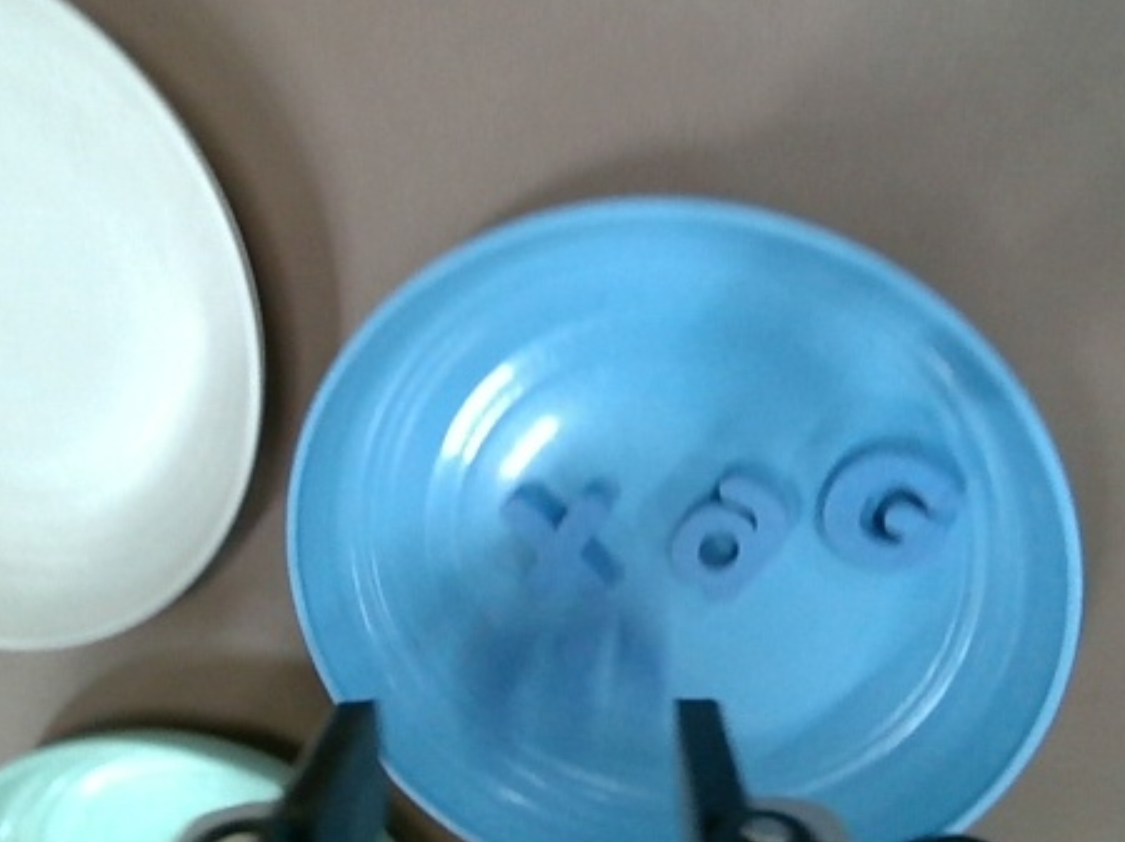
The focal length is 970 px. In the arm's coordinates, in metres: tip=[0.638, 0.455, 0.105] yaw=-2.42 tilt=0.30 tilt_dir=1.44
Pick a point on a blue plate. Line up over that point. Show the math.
Blue plate: at (611, 323)
Going straight down, the gripper lands at: (632, 495)
Gap right in the image ≈ -0.004 m
Gap up in the image ≈ 0.048 m
Image right, in the arm's axes = (cos(yaw), sin(yaw)) = (cos(-2.42), sin(-2.42)) = (-0.751, -0.661)
Image up, in the arm's axes = (-sin(yaw), cos(yaw)) = (0.661, -0.751)
Move = gap right · image right + gap up · image up = -0.004 · (-0.751, -0.661) + 0.048 · (0.661, -0.751) = (0.035, -0.033) m
Goal = tip + move = (0.638, 0.455) + (0.035, -0.033) = (0.673, 0.422) m
Length of the move = √(0.035² + (-0.033)²) = 0.048 m
Already lined up (within 0.02 m)? 0.048 ≥ 0.02, so no
